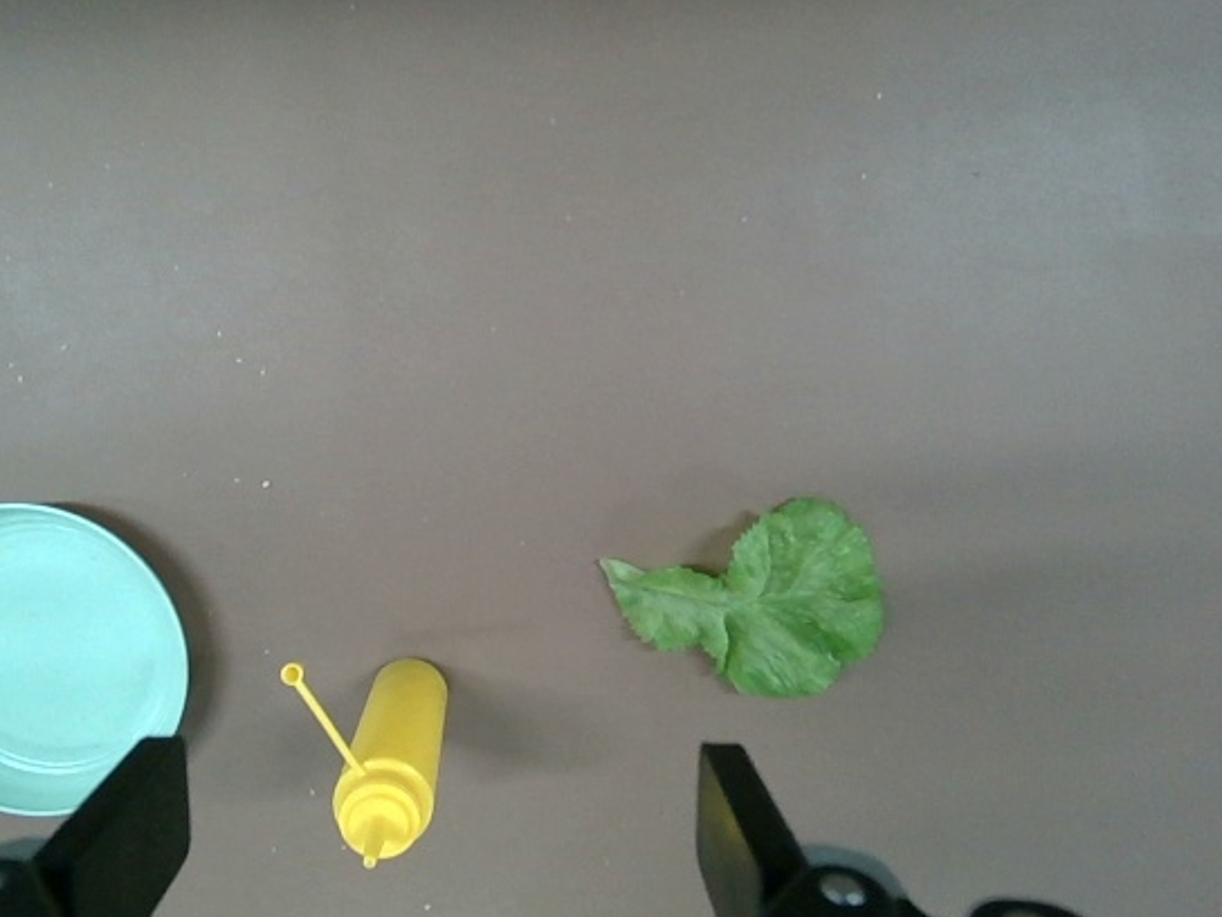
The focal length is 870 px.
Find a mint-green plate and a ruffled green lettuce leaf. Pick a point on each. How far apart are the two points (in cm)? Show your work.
Mint-green plate: at (28, 657), depth ≈ 54.9 cm
Ruffled green lettuce leaf: at (762, 603), depth ≈ 52.3 cm
Difference across the image ≈ 46.1 cm
Depth difference = 54.9 − 52.3 = 2.6 cm
Total distance = √(difference across the image² + depth difference²) = √(46.1² + 2.6²) = 46.2 cm
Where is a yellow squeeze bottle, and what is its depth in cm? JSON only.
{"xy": [394, 754], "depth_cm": 41.7}
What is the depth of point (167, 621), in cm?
53.6
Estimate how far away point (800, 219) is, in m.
0.505
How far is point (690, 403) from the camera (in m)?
0.520
